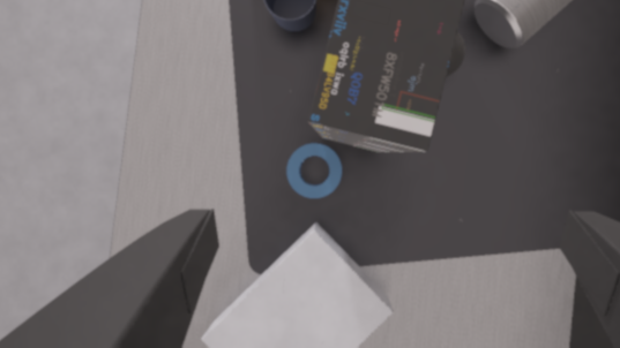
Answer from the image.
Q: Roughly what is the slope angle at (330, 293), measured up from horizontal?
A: about 0°
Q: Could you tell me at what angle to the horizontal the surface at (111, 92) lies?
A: about 0°
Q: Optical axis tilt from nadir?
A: about 4°
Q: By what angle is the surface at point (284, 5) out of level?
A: about 0°
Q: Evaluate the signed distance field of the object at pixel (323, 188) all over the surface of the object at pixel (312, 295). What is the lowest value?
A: about 2.8 centimetres
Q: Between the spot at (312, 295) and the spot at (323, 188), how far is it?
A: about 10.6 centimetres
